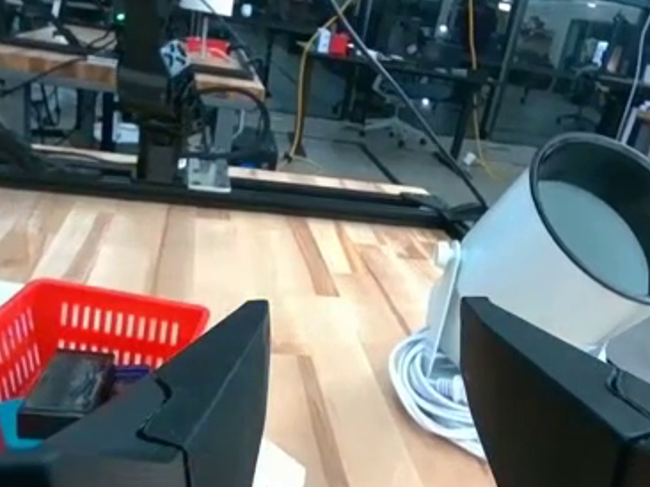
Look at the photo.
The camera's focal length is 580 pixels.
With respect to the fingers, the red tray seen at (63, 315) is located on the left.
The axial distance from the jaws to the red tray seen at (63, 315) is 225 mm.
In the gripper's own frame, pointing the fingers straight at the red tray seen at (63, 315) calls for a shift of 174 mm to the left and 121 mm down.
